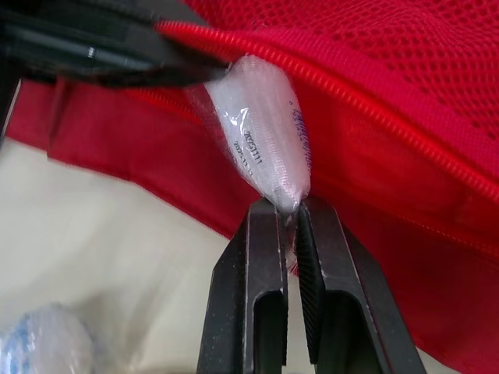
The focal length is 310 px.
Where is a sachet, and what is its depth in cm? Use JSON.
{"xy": [261, 129], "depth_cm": 8.2}
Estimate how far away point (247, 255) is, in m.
0.07
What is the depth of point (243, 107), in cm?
8.4
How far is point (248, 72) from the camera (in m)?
0.08
